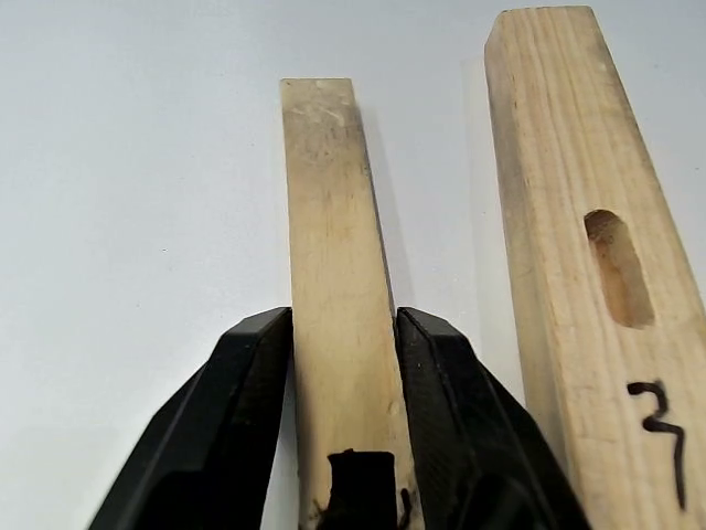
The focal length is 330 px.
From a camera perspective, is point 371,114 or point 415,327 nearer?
point 415,327

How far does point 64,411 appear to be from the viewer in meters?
0.090

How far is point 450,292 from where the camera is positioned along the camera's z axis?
4.14 inches

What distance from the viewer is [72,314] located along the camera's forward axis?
10.0cm

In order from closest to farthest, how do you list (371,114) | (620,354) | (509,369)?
(620,354), (509,369), (371,114)

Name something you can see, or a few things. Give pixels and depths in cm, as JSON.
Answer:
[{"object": "loose crossbar", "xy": [332, 211], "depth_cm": 10.3}]

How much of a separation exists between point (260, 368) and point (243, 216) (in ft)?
0.197

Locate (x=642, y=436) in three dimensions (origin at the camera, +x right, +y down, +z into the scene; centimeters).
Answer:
(6.2, 3.1, 7.1)

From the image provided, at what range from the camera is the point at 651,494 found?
0.219ft

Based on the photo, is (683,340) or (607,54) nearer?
(683,340)

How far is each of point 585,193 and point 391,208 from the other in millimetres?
57

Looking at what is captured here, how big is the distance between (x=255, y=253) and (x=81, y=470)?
0.240ft

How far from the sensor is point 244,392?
64 millimetres

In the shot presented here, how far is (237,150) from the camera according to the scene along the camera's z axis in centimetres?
12.3

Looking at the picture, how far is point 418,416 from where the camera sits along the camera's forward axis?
75mm

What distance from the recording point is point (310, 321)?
8.9cm

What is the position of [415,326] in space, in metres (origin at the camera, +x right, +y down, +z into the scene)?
(0.016, 0.009, 0.083)

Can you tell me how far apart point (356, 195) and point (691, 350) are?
9.3cm
